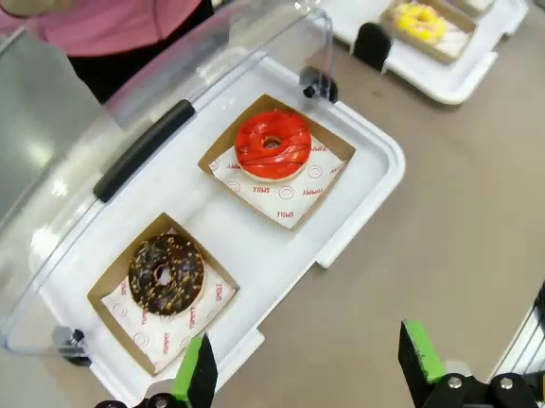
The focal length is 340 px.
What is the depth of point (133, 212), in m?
0.402
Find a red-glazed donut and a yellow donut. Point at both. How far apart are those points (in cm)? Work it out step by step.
Red-glazed donut: at (272, 146), depth ≈ 41.2 cm
Yellow donut: at (415, 19), depth ≈ 46.0 cm
Offset across the image ≈ 33.0 cm
Depth offset = 46.0 - 41.2 = 4.8 cm
Straight-line distance = sqrt(offset across the image^2 + depth offset^2) = sqrt(33.0^2 + 4.8^2) = 33.3 cm
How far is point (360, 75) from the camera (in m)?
0.465
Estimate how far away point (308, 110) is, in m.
0.436
